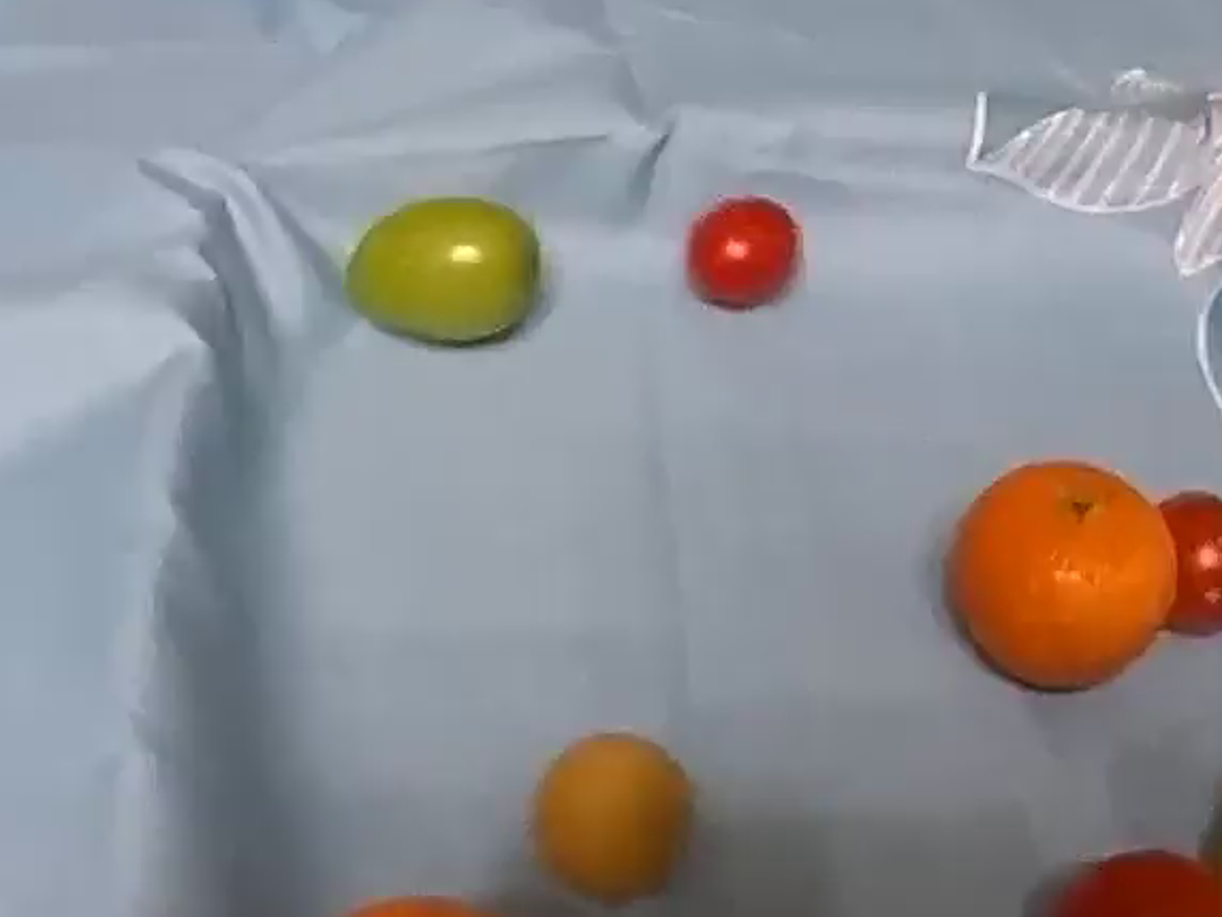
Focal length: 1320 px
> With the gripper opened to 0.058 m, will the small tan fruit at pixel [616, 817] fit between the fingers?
yes
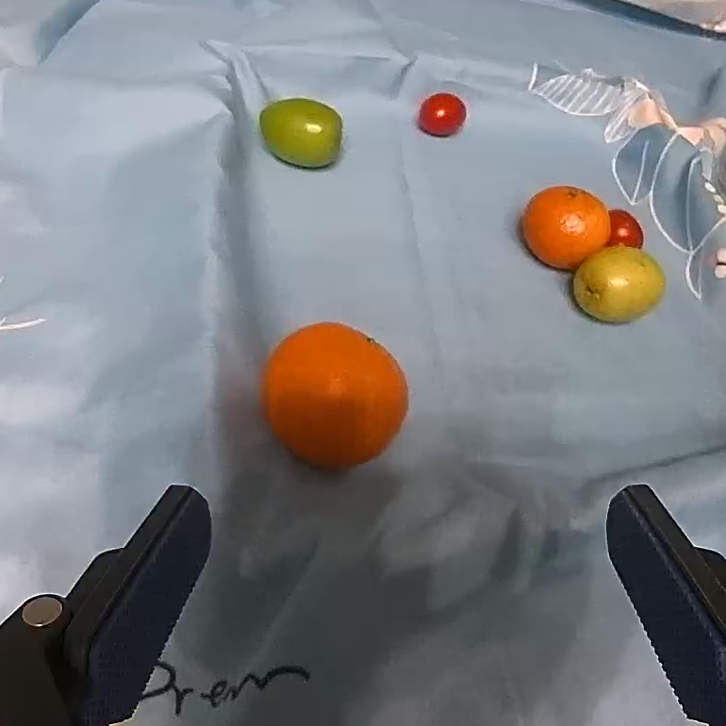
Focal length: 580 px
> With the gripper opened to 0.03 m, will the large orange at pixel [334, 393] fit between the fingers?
no
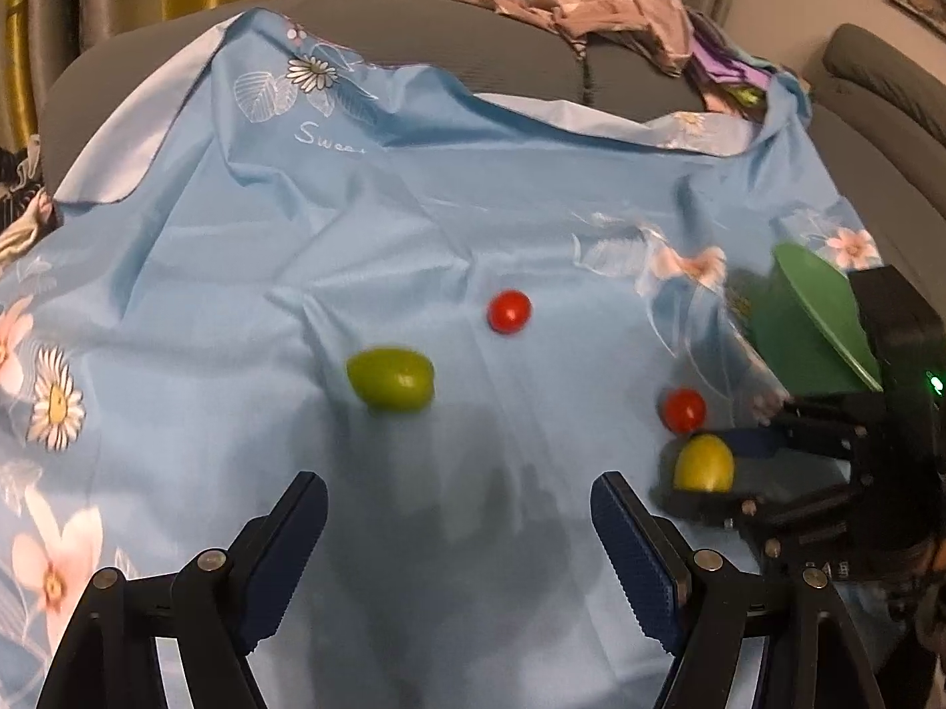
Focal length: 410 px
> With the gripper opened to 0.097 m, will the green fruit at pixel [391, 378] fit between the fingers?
yes
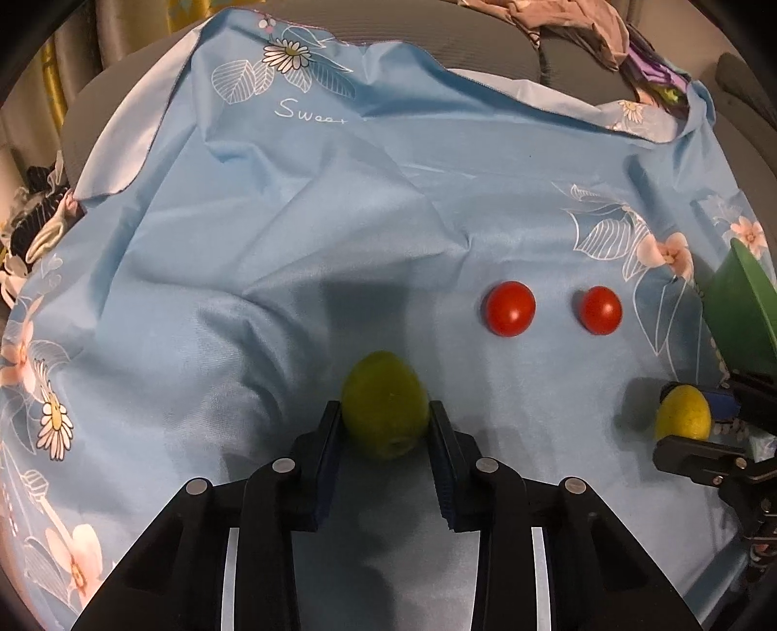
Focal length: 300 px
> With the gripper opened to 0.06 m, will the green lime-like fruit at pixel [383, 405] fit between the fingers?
yes
